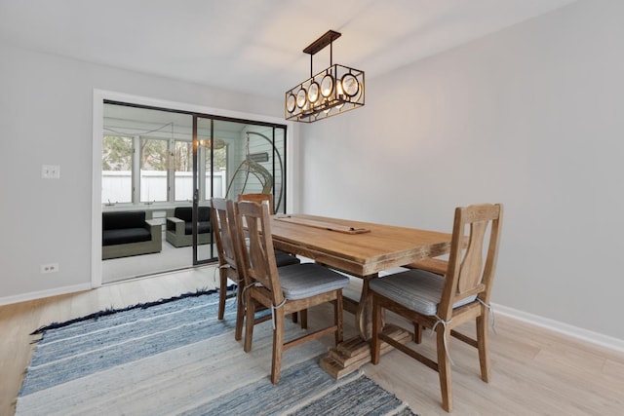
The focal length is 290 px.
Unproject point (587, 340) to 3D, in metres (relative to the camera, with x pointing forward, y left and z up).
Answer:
(2.11, -2.00, -0.96)

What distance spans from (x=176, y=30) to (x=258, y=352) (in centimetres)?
266

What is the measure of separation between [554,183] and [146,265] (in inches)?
186

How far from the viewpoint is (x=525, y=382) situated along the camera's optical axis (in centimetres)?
166

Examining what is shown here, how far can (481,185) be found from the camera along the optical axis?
2.69m

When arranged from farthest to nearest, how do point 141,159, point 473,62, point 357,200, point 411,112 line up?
point 141,159, point 357,200, point 411,112, point 473,62

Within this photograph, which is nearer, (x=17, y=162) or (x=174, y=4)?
(x=174, y=4)

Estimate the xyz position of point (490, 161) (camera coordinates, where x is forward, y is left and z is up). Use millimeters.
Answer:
(2611, -1607, 420)

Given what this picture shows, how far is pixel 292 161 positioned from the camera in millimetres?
4758

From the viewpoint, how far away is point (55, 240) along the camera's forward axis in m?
2.96

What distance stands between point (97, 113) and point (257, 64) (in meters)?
1.79

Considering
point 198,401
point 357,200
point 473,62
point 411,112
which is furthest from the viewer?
point 357,200

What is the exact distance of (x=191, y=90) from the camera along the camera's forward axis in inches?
146

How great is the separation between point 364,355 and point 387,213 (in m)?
2.00

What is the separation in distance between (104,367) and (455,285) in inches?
82.3

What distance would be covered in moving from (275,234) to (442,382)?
128 cm

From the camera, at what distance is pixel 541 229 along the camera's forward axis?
2.33 meters

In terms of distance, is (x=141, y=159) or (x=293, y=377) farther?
(x=141, y=159)

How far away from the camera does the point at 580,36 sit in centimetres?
212

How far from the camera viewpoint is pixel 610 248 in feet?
6.66

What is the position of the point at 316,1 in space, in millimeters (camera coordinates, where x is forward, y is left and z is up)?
(2094, -32, 1488)

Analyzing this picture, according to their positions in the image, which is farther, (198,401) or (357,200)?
(357,200)

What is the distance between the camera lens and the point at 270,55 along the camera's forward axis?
297 cm
